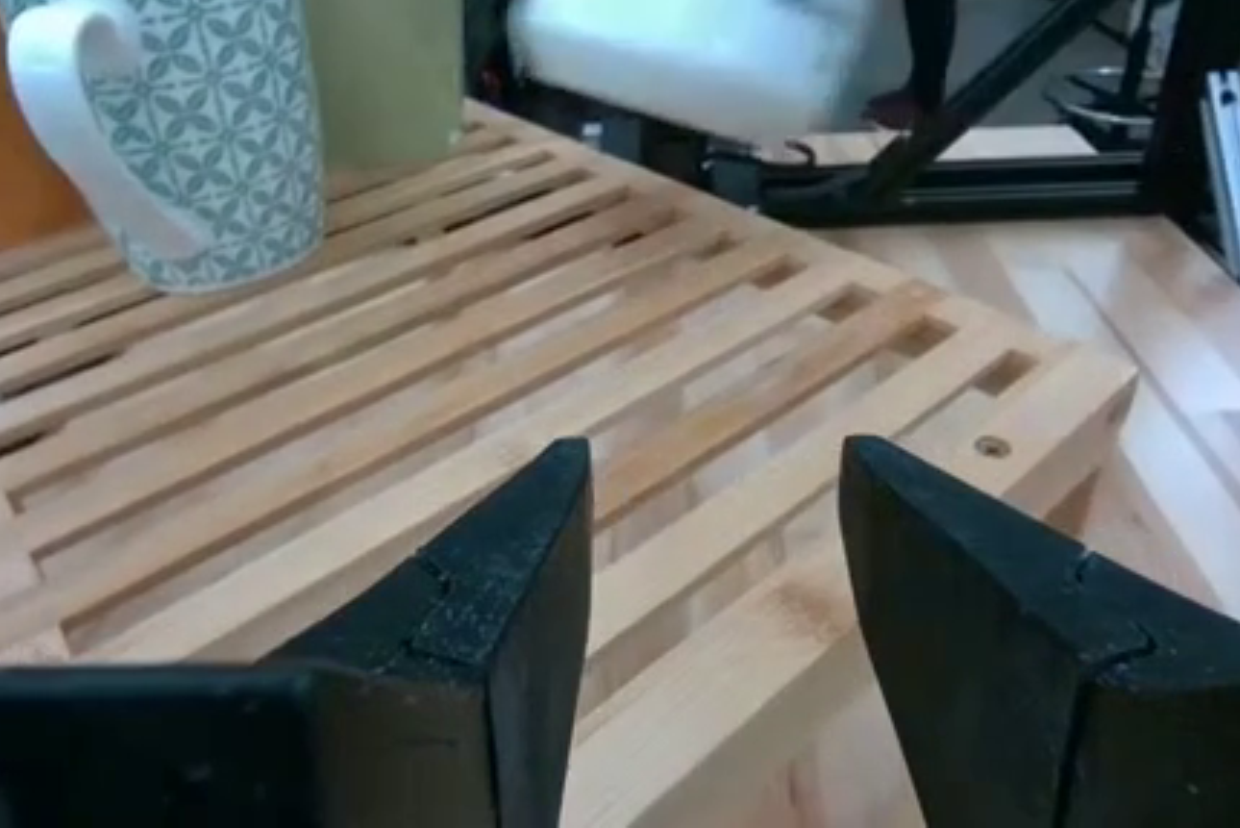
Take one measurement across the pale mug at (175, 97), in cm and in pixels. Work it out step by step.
True size ~ 8.1 cm
Edges: (33, 130), (308, 68)
Size in the image = sqrt((308 - 33)**2 + (130 - 68)**2) = 282 px
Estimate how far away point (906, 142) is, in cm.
67.0
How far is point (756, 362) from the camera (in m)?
0.268
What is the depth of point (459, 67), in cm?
39.5
